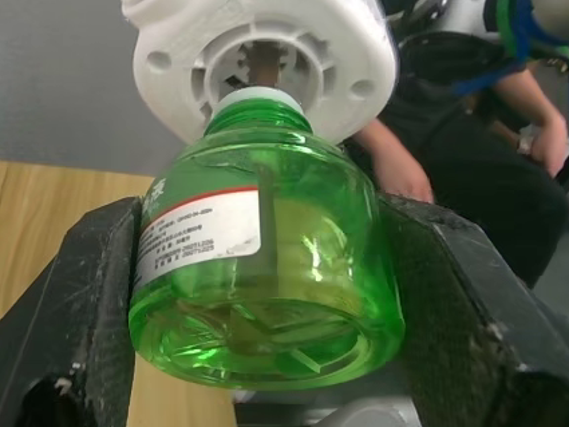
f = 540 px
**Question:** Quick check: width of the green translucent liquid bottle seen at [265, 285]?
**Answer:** 3.8 centimeters

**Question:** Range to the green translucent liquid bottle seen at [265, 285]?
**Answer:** 7.1 centimeters

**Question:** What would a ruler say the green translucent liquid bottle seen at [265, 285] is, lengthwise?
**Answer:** 5.9 centimeters

